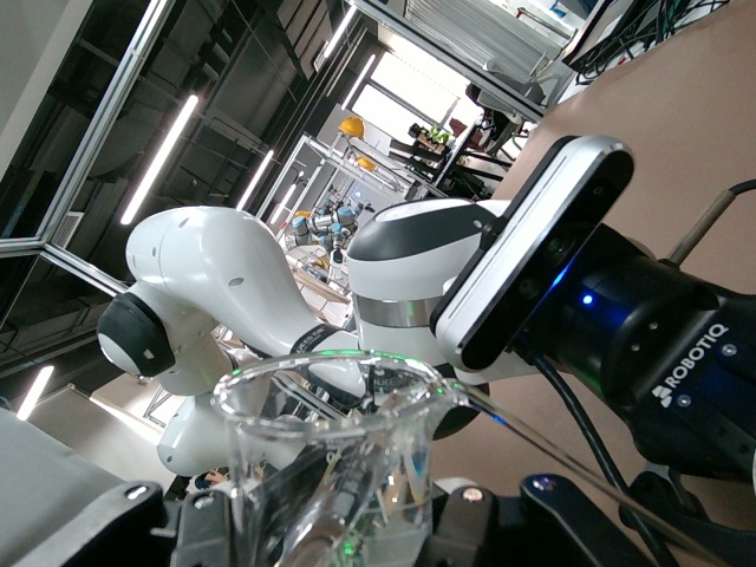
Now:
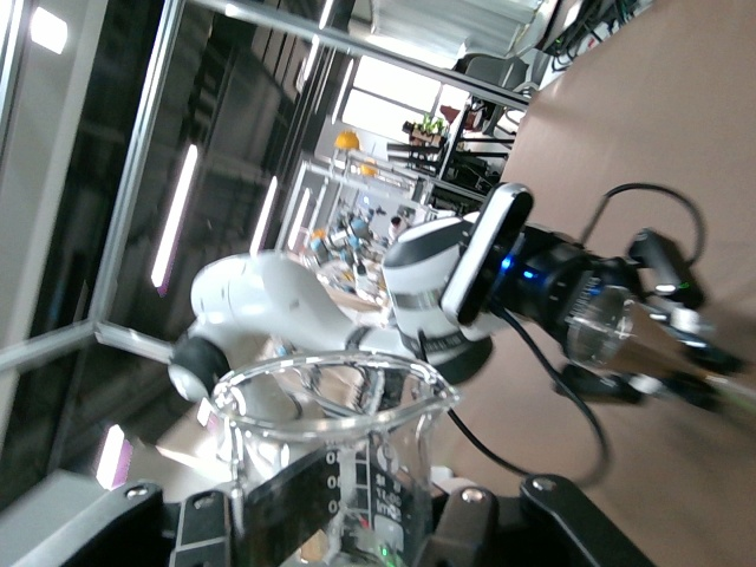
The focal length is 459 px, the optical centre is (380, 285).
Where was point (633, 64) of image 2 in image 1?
[665, 77]
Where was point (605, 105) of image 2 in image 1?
[626, 116]
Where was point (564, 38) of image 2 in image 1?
[594, 52]
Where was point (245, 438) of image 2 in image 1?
moved
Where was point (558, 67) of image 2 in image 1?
[582, 81]
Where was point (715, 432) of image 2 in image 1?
hidden
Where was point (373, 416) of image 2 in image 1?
moved
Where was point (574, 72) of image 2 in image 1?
[598, 87]
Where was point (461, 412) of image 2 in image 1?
hidden
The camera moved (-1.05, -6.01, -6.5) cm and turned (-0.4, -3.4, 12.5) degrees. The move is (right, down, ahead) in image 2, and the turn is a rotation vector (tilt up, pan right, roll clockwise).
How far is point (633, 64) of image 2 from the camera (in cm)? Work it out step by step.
Same point in image 1: (665, 77)
Lens distortion: small
With the camera's turn undone = (665, 77) rotated by (0.4, 3.4, -12.5) degrees = (650, 3)
Disparity in y = 3 − 64 = -61 px
Pixels from centre = 3 − 285 = -282 px
Depth = (focal length × move down − pixels from centre × move ahead) / disparity = (459 × (-6.01) − (-282) × (-6.5)) / (-61) = (-2758.59 − 1833) / (-61) = -4591.59 / (-61) = 75.3 cm
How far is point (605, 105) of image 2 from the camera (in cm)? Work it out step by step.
Same point in image 1: (626, 116)
Lens distortion: small
With the camera's turn undone = (626, 116) rotated by (0.4, 3.4, -12.5) degrees = (618, 53)
Disparity in y = 53 − 105 = -52 px
Pixels from centre = 53 − 285 = -232 px
Depth = (focal length × move down − pixels from centre × move ahead) / disparity = (459 × (-6.01) − (-232) × (-6.5)) / (-52) = (-2758.59 − 1508) / (-52) = -4266.59 / (-52) = 82.0 cm
